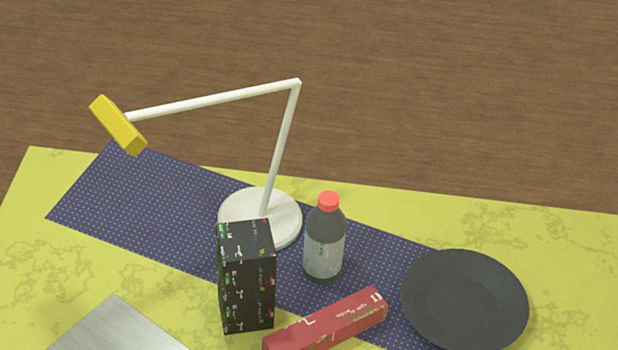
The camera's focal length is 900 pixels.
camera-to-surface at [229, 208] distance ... 1.4 m.
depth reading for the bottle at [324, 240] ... 1.3 m.
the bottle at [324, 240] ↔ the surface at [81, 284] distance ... 0.4 m.
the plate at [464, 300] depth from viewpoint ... 1.3 m.
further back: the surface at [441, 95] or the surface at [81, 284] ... The surface at [441, 95].
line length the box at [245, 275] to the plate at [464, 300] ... 0.4 m.
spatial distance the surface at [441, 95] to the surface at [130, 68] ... 1.0 m.
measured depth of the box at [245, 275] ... 1.2 m.
